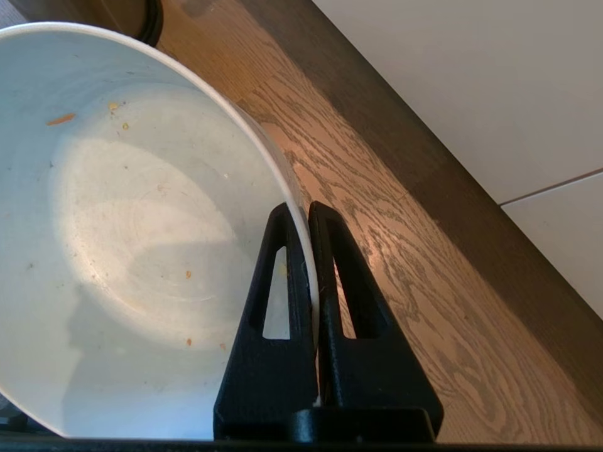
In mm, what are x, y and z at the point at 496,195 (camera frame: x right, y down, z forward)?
(261, -41, 566)

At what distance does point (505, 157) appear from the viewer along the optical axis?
497mm

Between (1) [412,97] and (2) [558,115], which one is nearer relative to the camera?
(2) [558,115]

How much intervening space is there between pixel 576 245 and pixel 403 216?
9.67 inches

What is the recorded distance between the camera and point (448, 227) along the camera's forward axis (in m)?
0.69

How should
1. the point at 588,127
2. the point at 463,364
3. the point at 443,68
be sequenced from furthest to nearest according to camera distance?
the point at 463,364 > the point at 443,68 > the point at 588,127

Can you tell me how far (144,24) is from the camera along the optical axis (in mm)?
674

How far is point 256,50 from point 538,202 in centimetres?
51.1

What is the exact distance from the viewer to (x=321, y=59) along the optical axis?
0.72m

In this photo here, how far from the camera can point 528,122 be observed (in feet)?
1.41

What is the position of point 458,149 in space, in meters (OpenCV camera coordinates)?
(0.212, -0.104, 0.570)

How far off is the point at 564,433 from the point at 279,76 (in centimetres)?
73.7

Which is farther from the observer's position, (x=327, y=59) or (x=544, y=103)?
(x=327, y=59)

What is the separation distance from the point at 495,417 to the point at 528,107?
0.48 m

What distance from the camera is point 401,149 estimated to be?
27.65 inches

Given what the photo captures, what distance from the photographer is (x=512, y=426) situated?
0.65m

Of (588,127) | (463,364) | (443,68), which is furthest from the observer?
(463,364)

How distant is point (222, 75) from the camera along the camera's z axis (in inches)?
28.02

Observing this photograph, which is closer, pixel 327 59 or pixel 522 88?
pixel 522 88

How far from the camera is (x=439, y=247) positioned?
0.68 m

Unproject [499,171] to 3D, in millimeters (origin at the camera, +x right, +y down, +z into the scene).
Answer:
(246, -68, 523)

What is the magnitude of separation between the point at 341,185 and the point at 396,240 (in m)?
0.13

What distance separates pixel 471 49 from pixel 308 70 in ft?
1.14
